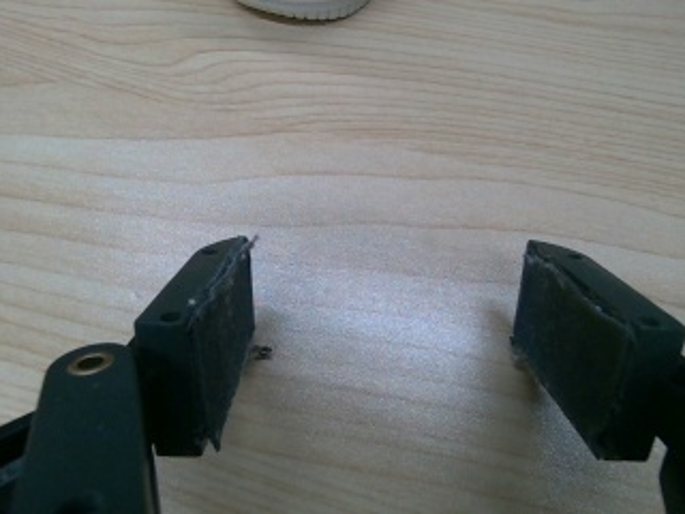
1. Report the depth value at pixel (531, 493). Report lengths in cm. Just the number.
9
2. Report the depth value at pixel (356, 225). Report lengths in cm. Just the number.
12
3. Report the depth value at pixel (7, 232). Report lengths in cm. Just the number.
12
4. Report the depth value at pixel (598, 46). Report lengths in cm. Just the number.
16
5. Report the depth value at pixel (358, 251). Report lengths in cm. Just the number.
12
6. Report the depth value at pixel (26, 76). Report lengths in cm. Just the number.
15
